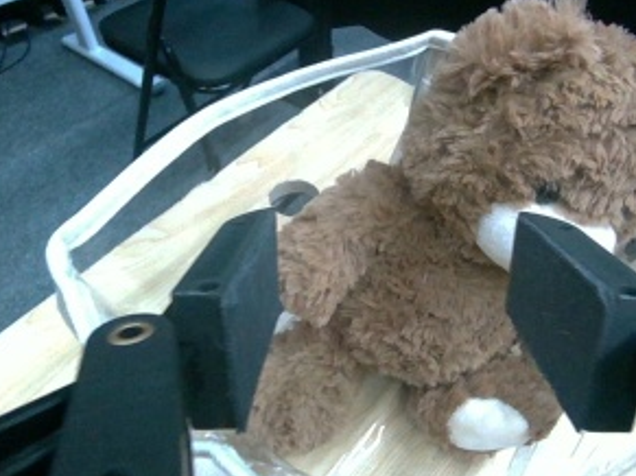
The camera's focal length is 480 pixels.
Prompt: If I'm looking through this camera, how far away is the bear at (499, 188)? Use centimeters. Round it. Say it as you would aloud.
Response: Twenty centimetres.

Prompt: How much distance separates the camera from the spot at pixel (604, 357)? Use centimeters. Round it. Say it as you would aloud.
Response: Seven centimetres.

Prompt: Which of the spot at pixel (429, 387) and the spot at pixel (560, 22) is the camera farther from?
Response: The spot at pixel (429, 387).

Prompt: Which has the larger distance to the camera, the spot at pixel (510, 413) or the spot at pixel (1, 167)?
Response: The spot at pixel (1, 167).

